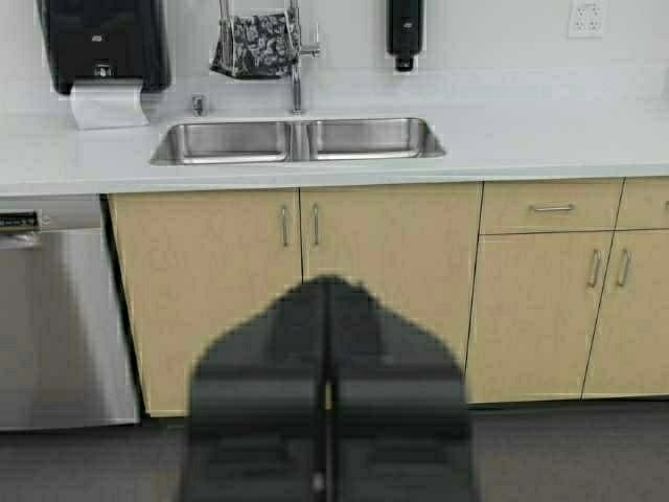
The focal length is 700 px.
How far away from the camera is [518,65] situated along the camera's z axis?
2.002m

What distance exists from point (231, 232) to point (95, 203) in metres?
0.310

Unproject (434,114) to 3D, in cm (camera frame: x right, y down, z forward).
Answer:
(27.2, -44.3, 195.4)

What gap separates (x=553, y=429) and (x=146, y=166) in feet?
4.158

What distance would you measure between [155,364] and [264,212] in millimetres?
523

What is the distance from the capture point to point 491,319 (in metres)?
1.768

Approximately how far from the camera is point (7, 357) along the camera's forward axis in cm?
175.7

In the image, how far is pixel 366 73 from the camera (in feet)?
6.507

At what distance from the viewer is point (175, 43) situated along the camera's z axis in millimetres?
1932

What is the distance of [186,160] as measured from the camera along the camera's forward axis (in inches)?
76.99

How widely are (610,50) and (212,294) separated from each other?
132.6 cm

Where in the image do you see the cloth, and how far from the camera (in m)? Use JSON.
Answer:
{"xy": [253, 44], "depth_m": 1.818}

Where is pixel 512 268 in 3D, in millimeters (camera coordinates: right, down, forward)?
(428, -9, 1699)

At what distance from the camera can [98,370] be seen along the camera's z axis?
1.787 meters

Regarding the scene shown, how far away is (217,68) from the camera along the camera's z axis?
1.830 metres
